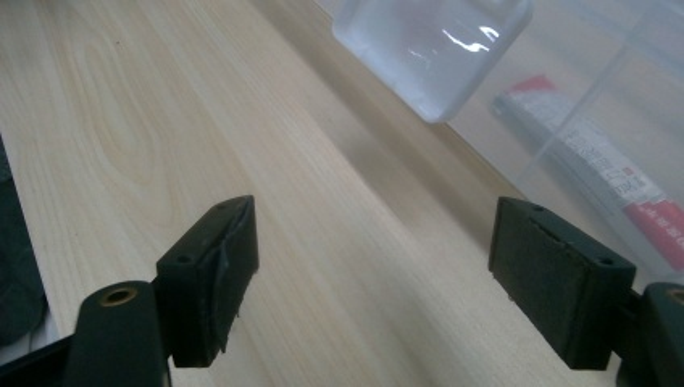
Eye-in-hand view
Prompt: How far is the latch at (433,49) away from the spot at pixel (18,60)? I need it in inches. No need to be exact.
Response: 11 in.

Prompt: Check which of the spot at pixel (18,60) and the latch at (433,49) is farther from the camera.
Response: The spot at pixel (18,60).

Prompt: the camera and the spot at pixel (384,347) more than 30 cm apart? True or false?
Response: False.

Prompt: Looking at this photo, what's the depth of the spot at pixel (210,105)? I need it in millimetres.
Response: 208 mm.

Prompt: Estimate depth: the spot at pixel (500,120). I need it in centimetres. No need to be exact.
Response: 19 cm.

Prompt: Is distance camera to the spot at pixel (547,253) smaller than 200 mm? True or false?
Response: True.

